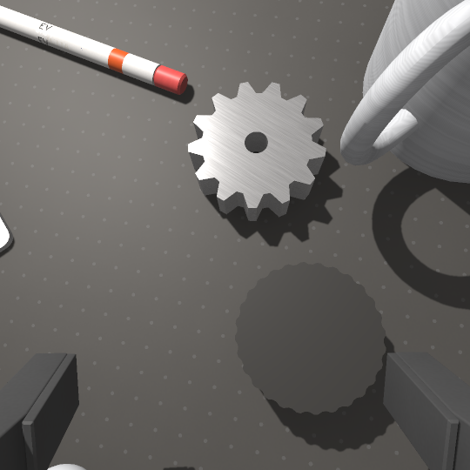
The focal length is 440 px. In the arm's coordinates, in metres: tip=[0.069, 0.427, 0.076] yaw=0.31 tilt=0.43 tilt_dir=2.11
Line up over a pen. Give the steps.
Pen: at (77, 44)
Spot straight below the gripper: (237, 366)
Gap right in the picture ≈ -0.072 m
Gap up in the picture ≈ 0.145 m
Picture right, in the arm's axes = (cos(yaw), sin(yaw)) = (cos(0.31), sin(0.31)) = (0.952, 0.305)
Picture up, in the arm's axes = (-sin(yaw), cos(yaw)) = (-0.305, 0.952)
Move = gap right · picture right + gap up · picture up = -0.072 · (0.952, 0.305) + 0.145 · (-0.305, 0.952) = (-0.113, 0.116) m
New position = tip + move = (0.069, 0.427) + (-0.113, 0.116) = (-0.044, 0.543) m
Length of the move = √((-0.113)² + 0.116²) = 0.162 m
Already lined up (within 0.02 m)? 0.162 ≥ 0.02, so no
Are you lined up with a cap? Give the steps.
Cap: at (310, 338)
Spot straight below the gripper: (237, 366)
Gap right in the picture ≈ 0.026 m
Gap up in the picture ≈ 0.010 m
Picture right, in the arm's axes = (cos(yaw), sin(yaw)) = (cos(0.31), sin(0.31)) = (0.952, 0.305)
Picture up, in the arm's axes = (-sin(yaw), cos(yaw)) = (-0.305, 0.952)
Move = gap right · picture right + gap up · picture up = 0.026 · (0.952, 0.305) + 0.010 · (-0.305, 0.952) = (0.022, 0.017) m
New position = tip + move = (0.069, 0.427) + (0.022, 0.017) = (0.091, 0.444) m
Length of the move = √(0.022² + 0.017²) = 0.028 m
Lined up (within 0.02 m)? 0.028 ≥ 0.02, so no
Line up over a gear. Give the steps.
Gear: at (257, 132)
Spot straight below the gripper: (237, 366)
Gap right in the picture ≈ 0.010 m
Gap up in the picture ≈ 0.091 m
Picture right, in the arm's axes = (cos(yaw), sin(yaw)) = (cos(0.31), sin(0.31)) = (0.952, 0.305)
Picture up, in the arm's axes = (-sin(yaw), cos(yaw)) = (-0.305, 0.952)
Move = gap right · picture right + gap up · picture up = 0.010 · (0.952, 0.305) + 0.091 · (-0.305, 0.952) = (-0.018, 0.090) m
New position = tip + move = (0.069, 0.427) + (-0.018, 0.090) = (0.051, 0.517) m
Length of the move = √((-0.018)² + 0.090²) = 0.092 m
Already lined up (within 0.02 m)? 0.092 ≥ 0.02, so no
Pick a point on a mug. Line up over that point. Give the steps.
Mug: at (455, 103)
Spot straight below the gripper: (237, 366)
Gap right in the picture ≈ 0.073 m
Gap up in the picture ≈ 0.083 m
Picture right, in the arm's axes = (cos(yaw), sin(yaw)) = (cos(0.31), sin(0.31)) = (0.952, 0.305)
Picture up, in the arm's axes = (-sin(yaw), cos(yaw)) = (-0.305, 0.952)
Move = gap right · picture right + gap up · picture up = 0.073 · (0.952, 0.305) + 0.083 · (-0.305, 0.952) = (0.044, 0.101) m
New position = tip + move = (0.069, 0.427) + (0.044, 0.101) = (0.113, 0.528) m
Length of the move = √(0.044² + 0.101²) = 0.110 m
Already lined up (within 0.02 m)? 0.110 ≥ 0.02, so no
